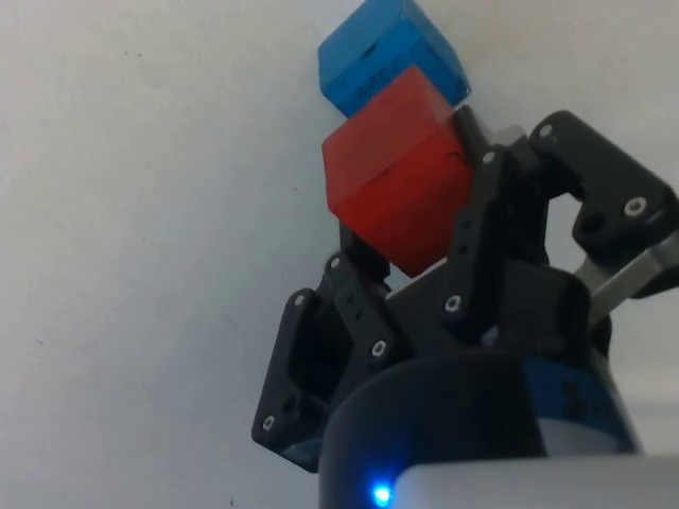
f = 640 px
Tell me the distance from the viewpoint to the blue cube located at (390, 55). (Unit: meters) 0.277 m.
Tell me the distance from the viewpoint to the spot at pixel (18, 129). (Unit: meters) 0.352 m.
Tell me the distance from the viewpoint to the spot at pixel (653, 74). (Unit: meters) 0.340 m.
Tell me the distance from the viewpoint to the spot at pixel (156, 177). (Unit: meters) 0.373 m.
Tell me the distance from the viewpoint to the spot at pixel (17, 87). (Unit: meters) 0.336 m.
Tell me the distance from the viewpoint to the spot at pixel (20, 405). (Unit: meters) 0.501 m.
